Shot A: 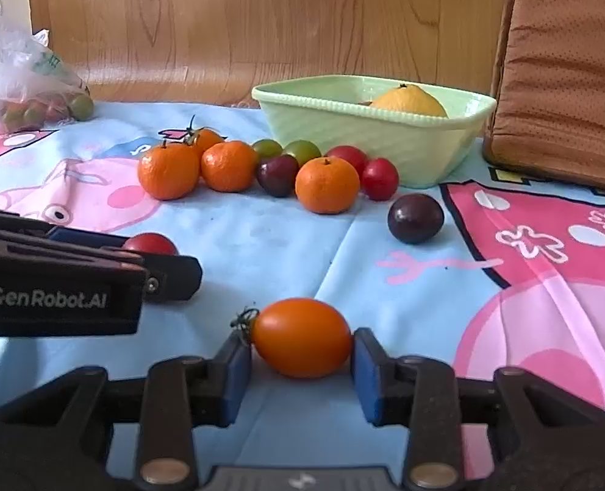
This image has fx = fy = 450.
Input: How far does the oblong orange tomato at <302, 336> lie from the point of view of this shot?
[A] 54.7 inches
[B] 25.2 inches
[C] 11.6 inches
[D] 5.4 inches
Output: [D] 5.4 inches
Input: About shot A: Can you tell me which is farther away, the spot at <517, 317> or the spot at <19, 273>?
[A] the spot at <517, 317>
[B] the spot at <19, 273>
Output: [A] the spot at <517, 317>
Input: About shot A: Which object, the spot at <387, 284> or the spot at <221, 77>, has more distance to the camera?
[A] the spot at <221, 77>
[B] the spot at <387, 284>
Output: [A] the spot at <221, 77>
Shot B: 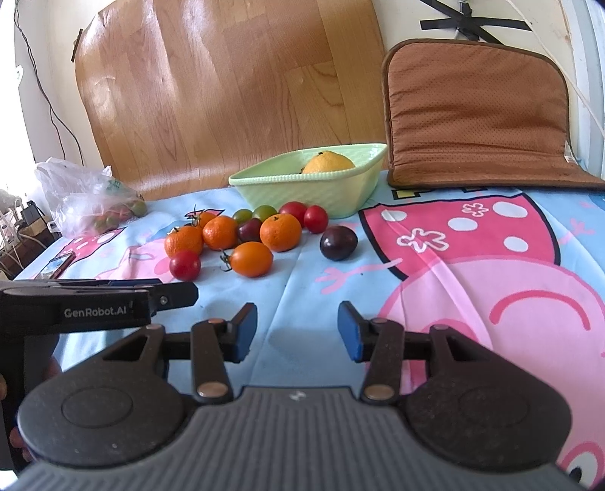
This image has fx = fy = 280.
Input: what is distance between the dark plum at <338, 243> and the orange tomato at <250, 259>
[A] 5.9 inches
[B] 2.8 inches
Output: [B] 2.8 inches
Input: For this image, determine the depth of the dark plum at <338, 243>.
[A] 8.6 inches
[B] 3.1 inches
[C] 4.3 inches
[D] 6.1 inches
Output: [A] 8.6 inches
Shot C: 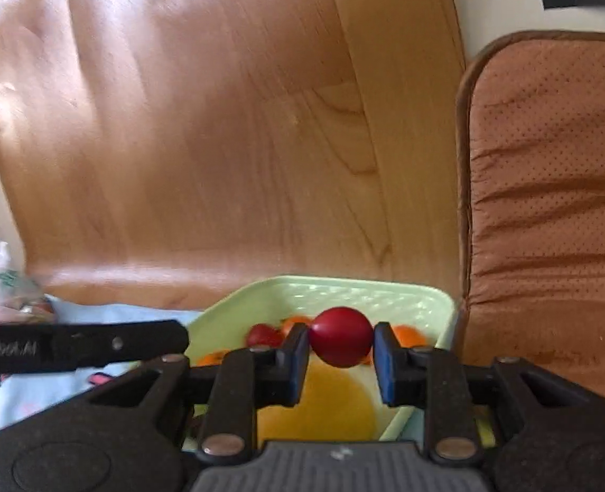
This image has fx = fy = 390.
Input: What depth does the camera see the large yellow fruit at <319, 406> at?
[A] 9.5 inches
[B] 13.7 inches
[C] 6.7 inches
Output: [C] 6.7 inches
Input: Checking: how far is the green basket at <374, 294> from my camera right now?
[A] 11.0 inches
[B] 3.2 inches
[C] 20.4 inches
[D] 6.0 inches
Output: [A] 11.0 inches
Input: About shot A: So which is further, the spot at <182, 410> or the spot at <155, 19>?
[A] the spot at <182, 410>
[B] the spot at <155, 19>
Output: [B] the spot at <155, 19>
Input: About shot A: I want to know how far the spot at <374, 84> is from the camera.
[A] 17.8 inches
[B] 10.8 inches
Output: [A] 17.8 inches
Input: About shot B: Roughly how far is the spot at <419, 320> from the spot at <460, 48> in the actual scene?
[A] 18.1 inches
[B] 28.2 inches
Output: [A] 18.1 inches
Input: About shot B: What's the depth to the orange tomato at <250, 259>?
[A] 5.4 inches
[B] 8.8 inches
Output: [B] 8.8 inches
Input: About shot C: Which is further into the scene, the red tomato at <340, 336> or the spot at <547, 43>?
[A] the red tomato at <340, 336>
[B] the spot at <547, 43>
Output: [B] the spot at <547, 43>
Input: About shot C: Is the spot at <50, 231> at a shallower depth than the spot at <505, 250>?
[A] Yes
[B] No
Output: [B] No
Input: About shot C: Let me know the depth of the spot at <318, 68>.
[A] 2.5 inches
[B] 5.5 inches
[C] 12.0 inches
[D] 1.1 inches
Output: [C] 12.0 inches
